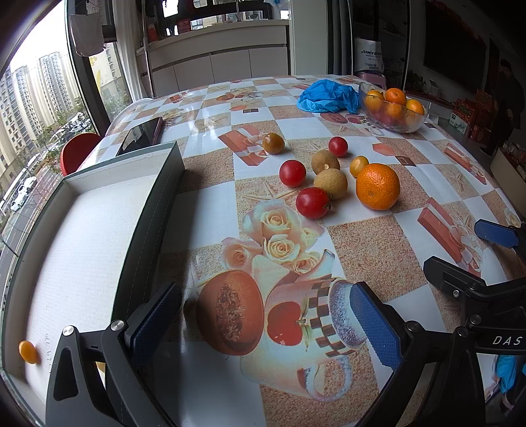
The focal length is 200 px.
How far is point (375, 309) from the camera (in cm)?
7.6
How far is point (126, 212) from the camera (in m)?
0.166
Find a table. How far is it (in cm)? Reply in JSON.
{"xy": [203, 213], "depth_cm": 16.2}
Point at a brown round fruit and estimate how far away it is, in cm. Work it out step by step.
Pixel: (331, 183)
Edge pixels: (319, 172), (346, 192)
Size in the image = sqrt((346 - 319)^2 + (192 - 172)^2) = 34 px
Real size ≈ 2.6 cm
Distance = focal length * real size / size in the image = 200 * 2.6 / 34 = 15.3 cm
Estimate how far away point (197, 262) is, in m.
0.133
